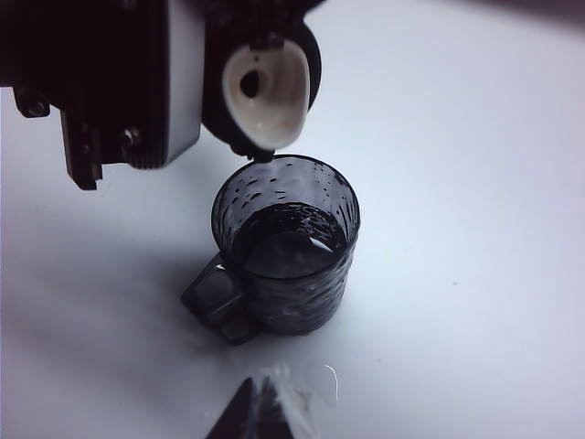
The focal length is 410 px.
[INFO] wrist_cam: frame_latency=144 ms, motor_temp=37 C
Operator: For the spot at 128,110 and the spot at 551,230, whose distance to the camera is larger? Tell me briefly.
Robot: I'd go with the spot at 551,230.
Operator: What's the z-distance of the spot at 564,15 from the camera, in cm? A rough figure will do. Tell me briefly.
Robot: Estimated at 45 cm.
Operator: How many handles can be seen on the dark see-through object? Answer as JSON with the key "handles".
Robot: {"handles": 1}
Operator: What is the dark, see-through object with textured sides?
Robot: It is a mug.
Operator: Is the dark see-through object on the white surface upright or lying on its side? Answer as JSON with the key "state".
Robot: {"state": "upright"}
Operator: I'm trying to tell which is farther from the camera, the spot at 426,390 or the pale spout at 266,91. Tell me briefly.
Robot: Farther: the spot at 426,390
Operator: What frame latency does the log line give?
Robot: The log line gives a frame latency of 144 ms.
